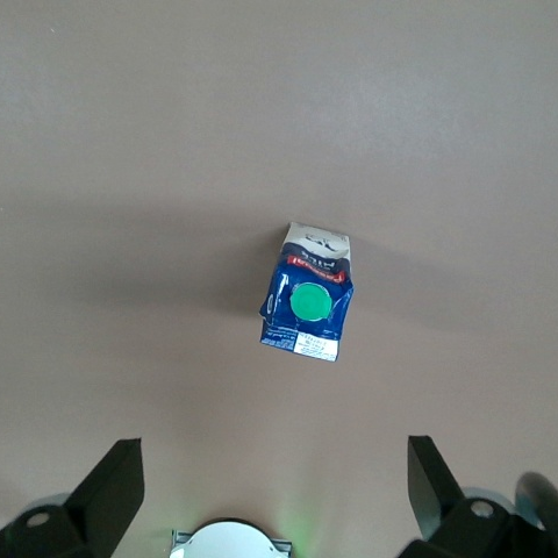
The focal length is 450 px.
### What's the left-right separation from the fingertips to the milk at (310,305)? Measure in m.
Right 0.02 m

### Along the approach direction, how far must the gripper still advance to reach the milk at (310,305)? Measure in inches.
9 in

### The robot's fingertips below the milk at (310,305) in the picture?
Yes

